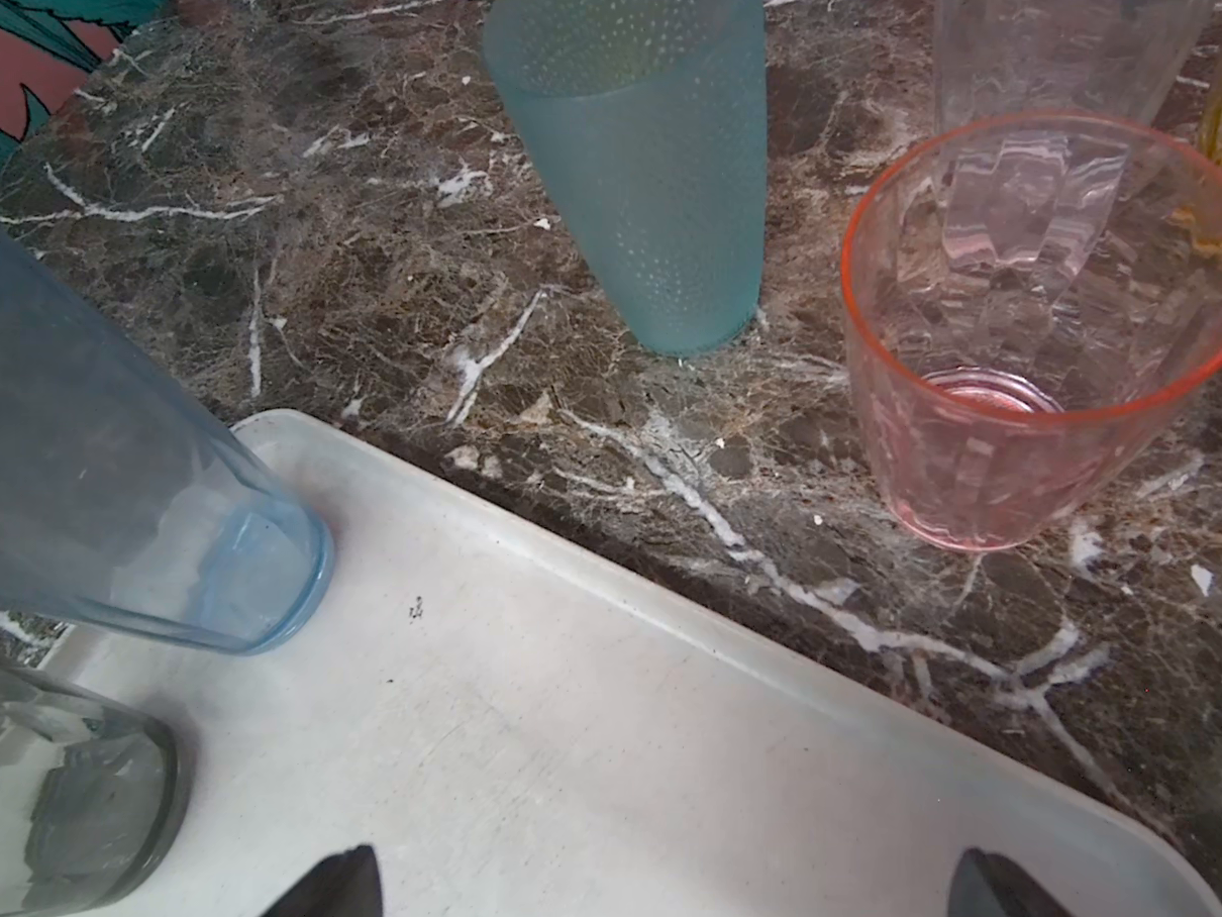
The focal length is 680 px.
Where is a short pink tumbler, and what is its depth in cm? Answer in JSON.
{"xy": [1053, 251], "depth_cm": 18.6}
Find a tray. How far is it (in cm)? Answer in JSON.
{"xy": [670, 828], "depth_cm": 20.0}
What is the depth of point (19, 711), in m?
0.19
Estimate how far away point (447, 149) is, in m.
0.37
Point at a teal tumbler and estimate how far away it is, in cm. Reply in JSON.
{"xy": [642, 100], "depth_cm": 17.2}
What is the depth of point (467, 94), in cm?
39.1
